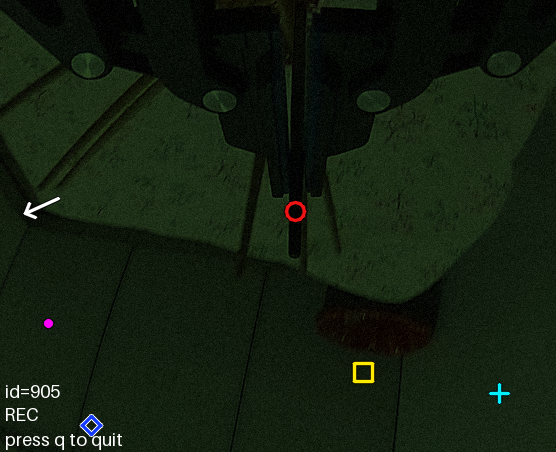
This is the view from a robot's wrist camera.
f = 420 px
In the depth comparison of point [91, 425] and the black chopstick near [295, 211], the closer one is the black chopstick near [295, 211].
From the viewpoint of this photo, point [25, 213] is 1.176 m away.
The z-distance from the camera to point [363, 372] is 0.995 m.
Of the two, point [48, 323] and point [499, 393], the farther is point [48, 323].
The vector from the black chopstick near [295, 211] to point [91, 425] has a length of 1.016 m.
